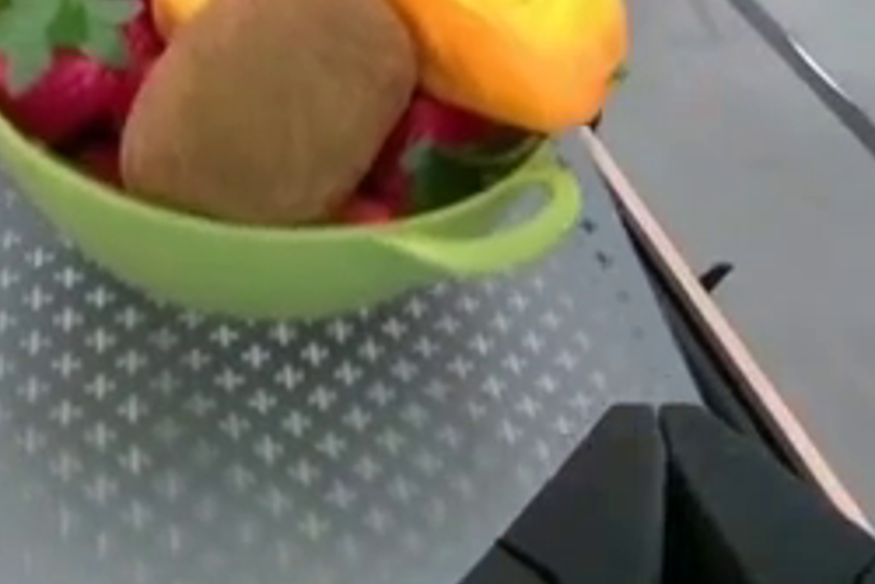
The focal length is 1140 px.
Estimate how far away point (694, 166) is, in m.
2.192
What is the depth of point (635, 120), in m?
2.271
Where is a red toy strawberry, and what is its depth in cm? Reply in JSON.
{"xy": [47, 47], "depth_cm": 26.6}
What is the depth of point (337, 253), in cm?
24.6
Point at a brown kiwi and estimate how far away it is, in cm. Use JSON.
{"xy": [281, 82], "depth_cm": 24.4}
